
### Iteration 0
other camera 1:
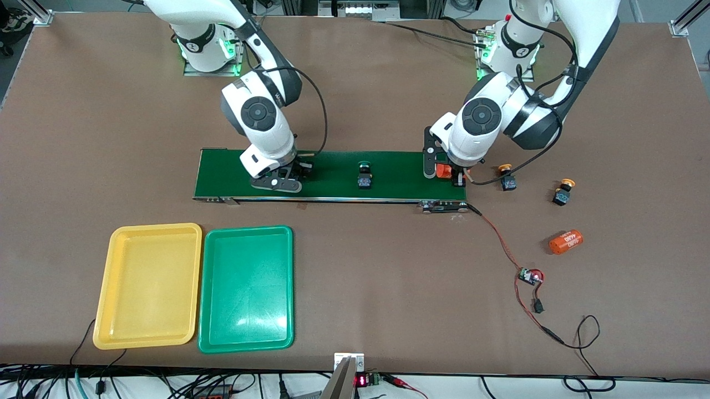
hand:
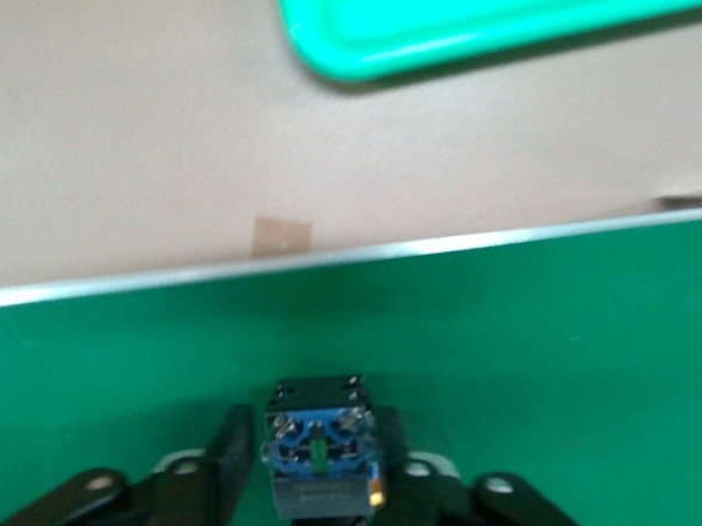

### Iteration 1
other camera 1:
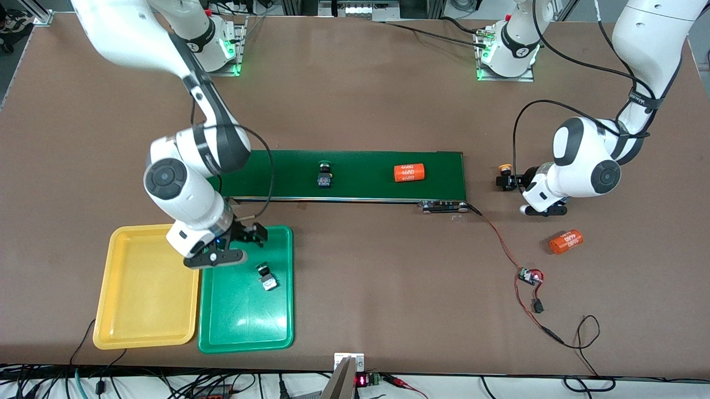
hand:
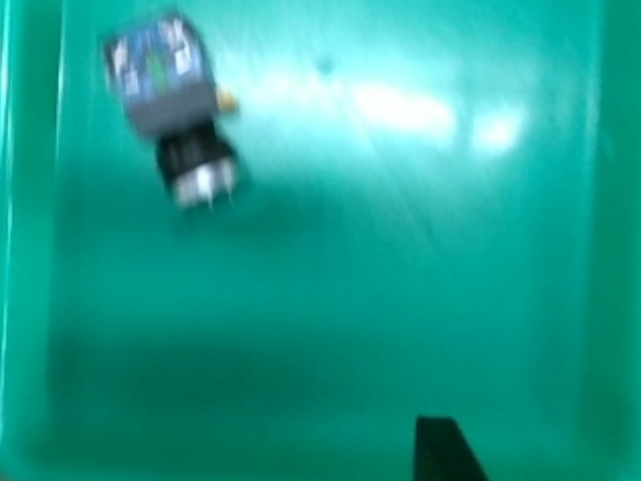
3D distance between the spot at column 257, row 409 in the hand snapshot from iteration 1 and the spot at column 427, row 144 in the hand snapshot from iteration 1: 125 mm.
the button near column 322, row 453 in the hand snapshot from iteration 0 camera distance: 140 mm.
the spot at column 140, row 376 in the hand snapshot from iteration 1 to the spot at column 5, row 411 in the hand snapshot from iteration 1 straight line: 53 mm.
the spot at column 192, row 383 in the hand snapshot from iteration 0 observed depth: 166 mm.
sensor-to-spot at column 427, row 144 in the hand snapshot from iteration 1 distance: 311 mm.
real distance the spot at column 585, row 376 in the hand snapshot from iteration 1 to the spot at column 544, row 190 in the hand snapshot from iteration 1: 74 mm.
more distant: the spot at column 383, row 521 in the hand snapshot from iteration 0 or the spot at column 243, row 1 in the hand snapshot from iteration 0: The spot at column 243, row 1 in the hand snapshot from iteration 0.
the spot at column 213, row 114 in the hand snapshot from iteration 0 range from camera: 221 mm.
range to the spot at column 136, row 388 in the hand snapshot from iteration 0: 166 mm.
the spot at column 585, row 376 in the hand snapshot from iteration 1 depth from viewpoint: 321 mm.
